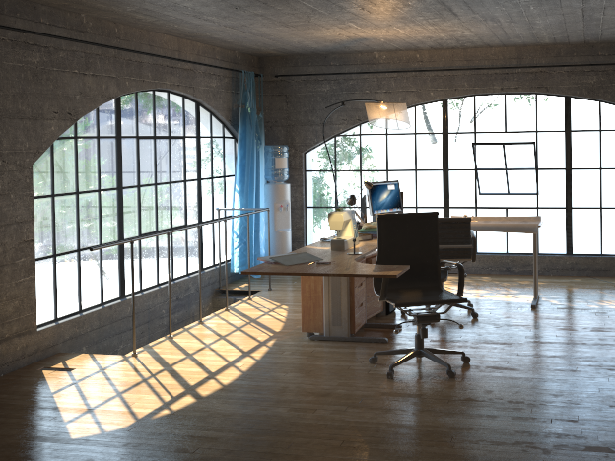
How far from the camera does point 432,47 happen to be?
30.6 feet

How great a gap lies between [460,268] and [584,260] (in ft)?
13.5

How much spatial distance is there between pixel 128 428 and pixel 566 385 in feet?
8.41

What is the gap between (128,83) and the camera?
292 inches

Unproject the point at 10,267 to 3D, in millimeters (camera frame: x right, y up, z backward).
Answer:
(-1978, -237, -6039)

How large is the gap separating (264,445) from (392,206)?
160 inches

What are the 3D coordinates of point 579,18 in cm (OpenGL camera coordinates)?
(228, 178, -706)

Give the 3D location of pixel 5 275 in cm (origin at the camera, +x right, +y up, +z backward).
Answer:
(-199, -29, -599)

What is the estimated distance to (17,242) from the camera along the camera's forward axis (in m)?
6.10

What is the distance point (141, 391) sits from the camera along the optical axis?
217 inches

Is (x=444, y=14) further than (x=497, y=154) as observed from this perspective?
No

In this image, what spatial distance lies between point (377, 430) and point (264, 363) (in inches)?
63.0

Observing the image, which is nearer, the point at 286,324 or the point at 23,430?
the point at 23,430

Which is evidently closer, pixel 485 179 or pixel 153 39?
pixel 153 39

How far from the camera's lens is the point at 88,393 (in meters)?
5.51

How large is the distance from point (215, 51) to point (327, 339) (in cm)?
376

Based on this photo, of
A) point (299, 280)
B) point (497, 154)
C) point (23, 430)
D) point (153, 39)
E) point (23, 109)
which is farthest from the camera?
point (497, 154)

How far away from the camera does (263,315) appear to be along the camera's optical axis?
25.3ft

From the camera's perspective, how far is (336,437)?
453cm

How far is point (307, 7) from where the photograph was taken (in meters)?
6.42

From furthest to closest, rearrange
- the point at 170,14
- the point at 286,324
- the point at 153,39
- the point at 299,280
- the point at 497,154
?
1. the point at 497,154
2. the point at 299,280
3. the point at 153,39
4. the point at 286,324
5. the point at 170,14

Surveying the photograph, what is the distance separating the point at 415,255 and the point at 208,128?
25110 millimetres

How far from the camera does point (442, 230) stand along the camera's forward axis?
726 cm
